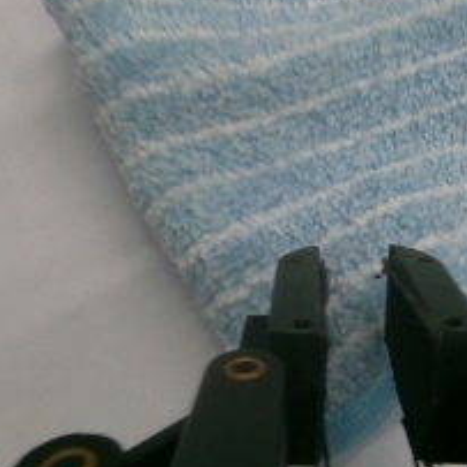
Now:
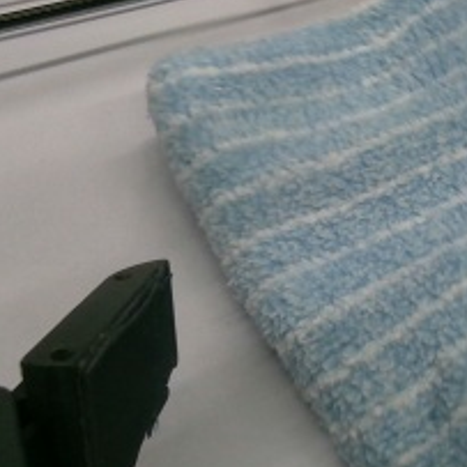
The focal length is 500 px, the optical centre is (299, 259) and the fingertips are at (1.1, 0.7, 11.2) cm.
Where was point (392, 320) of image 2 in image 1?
[300, 245]
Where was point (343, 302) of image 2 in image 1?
[253, 221]
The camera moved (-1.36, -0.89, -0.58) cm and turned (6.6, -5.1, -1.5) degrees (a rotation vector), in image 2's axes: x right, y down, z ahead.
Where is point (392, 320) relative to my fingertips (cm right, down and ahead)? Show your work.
Match in image 1: (300, 245)
Lens distortion: small
Without the rotation = (300, 245) rotated by (-6.6, 5.1, 1.5) degrees = (344, 303)
Parallax in x = 344 - 392 = -48 px
Pixels from centre = 344 - 299 = 45 px
Depth = (focal length × move right - pixels from centre × move ahead) / parallax = (500 × (-1.36) - 45 × (-0.58)) / (-48) = (-680 - (-26.1)) / (-48) = -653.9 / (-48) = 13.6 cm
Right of the camera = (x - centre x) × depth / focal length = (392 - 299) × 13.6 / 500 = 2.5 cm
Down from the camera = (y - centre y) × depth / focal length = (320 - 259) × 13.6 / 500 = 1.7 cm
Offset = (right, down, depth) - fingertips = (2.5, 1.7, 13.6) - (1.1, 0.7, 11.2) = (1.4, 1.0, 2.4) cm
Is that point where the fingertips would close? no
